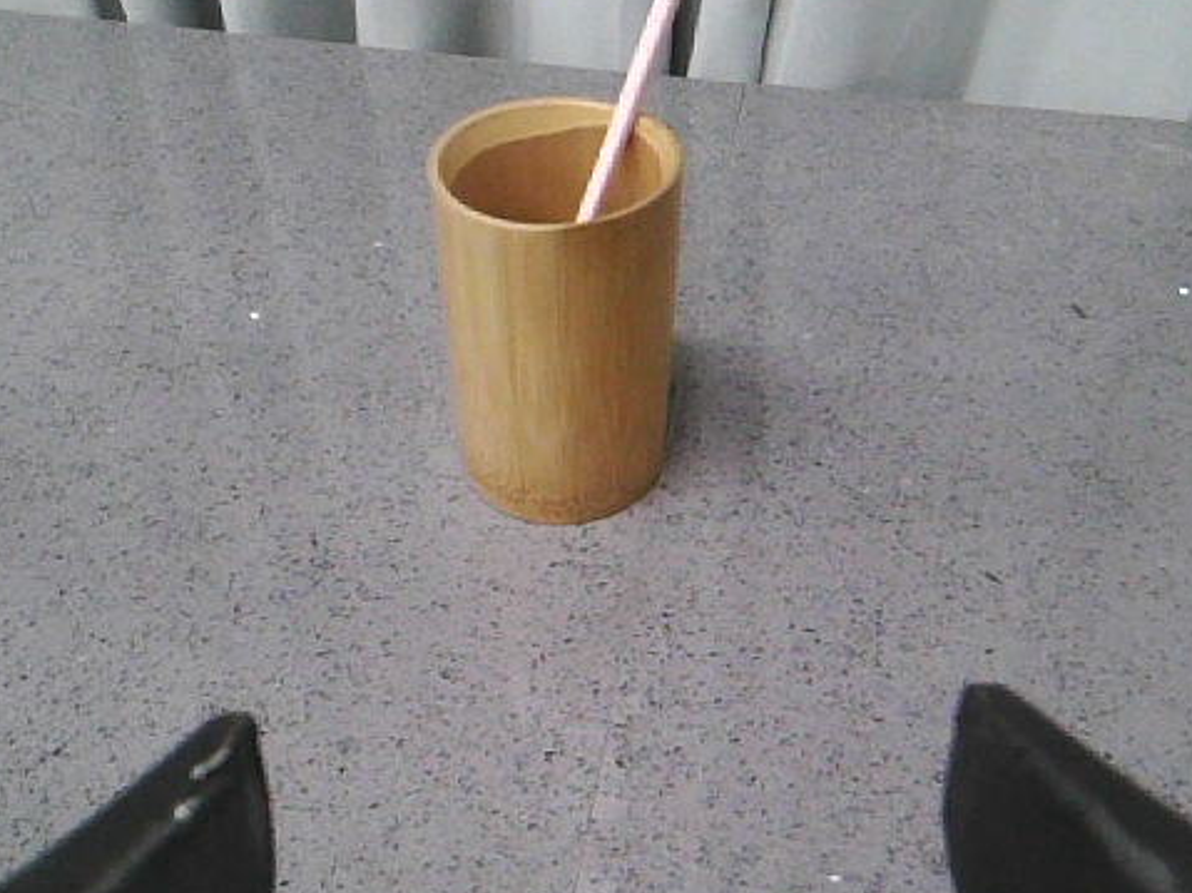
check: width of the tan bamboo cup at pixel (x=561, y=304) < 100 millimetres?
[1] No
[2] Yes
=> [2] Yes
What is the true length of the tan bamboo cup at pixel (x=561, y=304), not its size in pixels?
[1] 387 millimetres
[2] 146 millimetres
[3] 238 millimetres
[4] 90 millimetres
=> [2] 146 millimetres
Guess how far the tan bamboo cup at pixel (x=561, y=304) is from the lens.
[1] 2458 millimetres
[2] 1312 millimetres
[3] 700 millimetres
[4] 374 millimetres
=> [4] 374 millimetres
